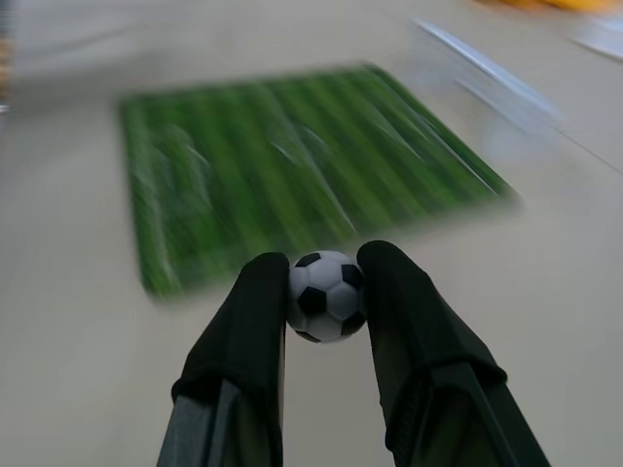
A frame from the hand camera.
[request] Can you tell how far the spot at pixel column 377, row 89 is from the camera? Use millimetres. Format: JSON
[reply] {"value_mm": 344}
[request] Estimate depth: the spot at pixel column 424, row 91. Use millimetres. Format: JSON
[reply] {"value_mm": 344}
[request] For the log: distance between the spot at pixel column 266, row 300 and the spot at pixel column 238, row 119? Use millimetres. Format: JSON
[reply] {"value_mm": 248}
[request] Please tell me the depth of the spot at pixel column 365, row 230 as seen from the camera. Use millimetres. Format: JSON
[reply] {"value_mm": 231}
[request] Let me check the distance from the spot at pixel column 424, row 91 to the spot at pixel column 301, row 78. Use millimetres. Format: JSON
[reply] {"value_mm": 112}
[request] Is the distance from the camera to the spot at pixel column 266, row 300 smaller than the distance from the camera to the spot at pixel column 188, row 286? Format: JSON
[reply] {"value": true}
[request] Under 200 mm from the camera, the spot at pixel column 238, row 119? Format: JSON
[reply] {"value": false}
